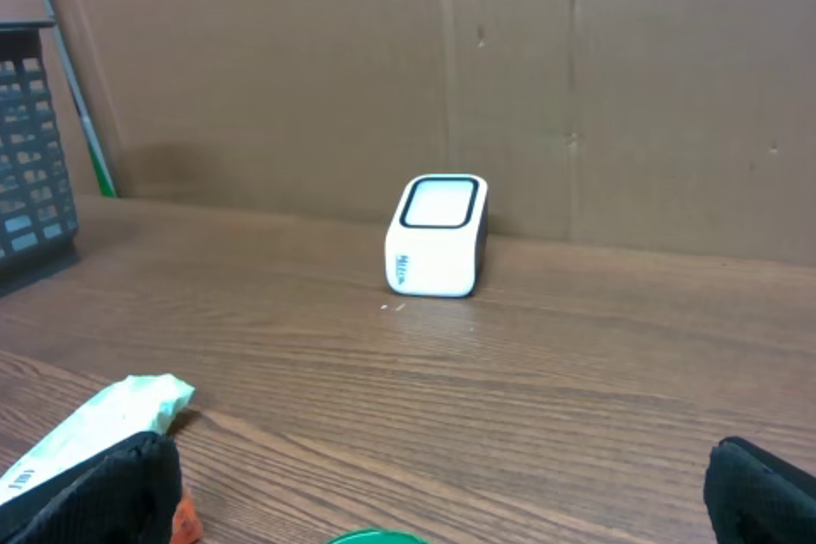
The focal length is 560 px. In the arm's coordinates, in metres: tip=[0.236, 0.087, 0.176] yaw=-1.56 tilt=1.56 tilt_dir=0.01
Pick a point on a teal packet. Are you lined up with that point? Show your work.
Teal packet: at (135, 406)
Spot straight below the gripper: below the picture
Offset right in the picture ≈ -0.221 m
Offset up in the picture ≈ 0.223 m
Picture right, in the arm's axes = (cos(yaw), sin(yaw)) = (cos(-1.56), sin(-1.56)) = (0.011, -1.000)
Picture up, in the arm's axes = (-sin(yaw), cos(yaw)) = (1.000, 0.011)
Move = offset right × picture right + offset up × picture up = -0.221 × (0.011, -1.000) + 0.223 × (1.000, 0.011) = (0.221, 0.223) m
Target = tip + move = (0.236, 0.087) + (0.221, 0.223) = (0.457, 0.310) m
Length of the move = √(0.221² + 0.223²) = 0.314 m
Lined up (within 0.02 m)? 0.314 ≥ 0.02, so no
